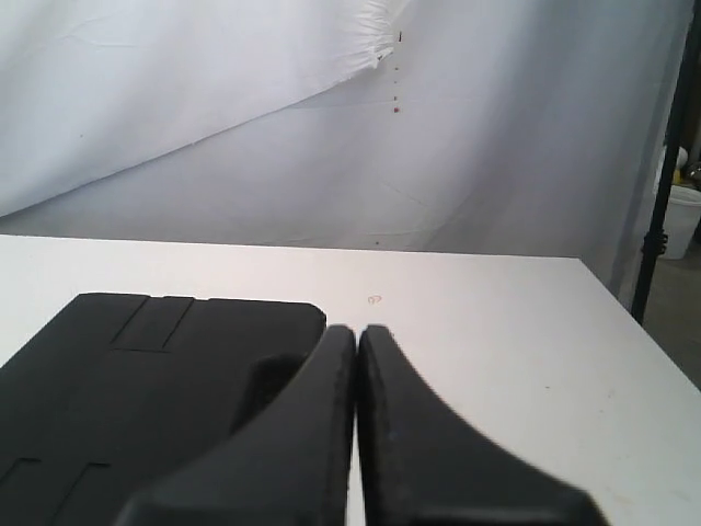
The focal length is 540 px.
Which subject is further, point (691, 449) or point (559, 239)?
point (559, 239)

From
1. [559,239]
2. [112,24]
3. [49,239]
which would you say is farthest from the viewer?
[559,239]

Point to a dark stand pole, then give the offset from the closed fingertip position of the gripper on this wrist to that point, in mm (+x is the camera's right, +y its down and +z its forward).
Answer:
(657, 208), offset (527, -90, 816)

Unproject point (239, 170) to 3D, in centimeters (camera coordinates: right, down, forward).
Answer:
(-19.5, -12.6, 95.6)

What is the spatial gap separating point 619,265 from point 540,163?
276 mm

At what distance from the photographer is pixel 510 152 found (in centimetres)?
95.9

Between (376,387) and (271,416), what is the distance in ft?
0.064

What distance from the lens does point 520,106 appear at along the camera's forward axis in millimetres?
931

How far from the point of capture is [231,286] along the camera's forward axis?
1.985ft

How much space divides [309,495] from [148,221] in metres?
1.009

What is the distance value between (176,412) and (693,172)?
10.847ft

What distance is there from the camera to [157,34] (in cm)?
85.9

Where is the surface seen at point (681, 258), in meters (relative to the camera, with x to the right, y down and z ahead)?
(1.522, 0.076, 2.498)

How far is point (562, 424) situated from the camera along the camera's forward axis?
42.7 cm

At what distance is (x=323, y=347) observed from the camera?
0.330ft

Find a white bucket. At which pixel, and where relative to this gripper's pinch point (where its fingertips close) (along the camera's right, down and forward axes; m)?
(684, 219), offset (1.485, -0.130, 2.304)

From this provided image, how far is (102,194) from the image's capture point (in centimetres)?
96.7

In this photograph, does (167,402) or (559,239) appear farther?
(559,239)

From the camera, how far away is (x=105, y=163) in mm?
939

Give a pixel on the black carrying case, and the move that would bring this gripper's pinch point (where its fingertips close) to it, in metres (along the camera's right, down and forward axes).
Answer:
(131,385), offset (-0.144, 0.060, 0.235)
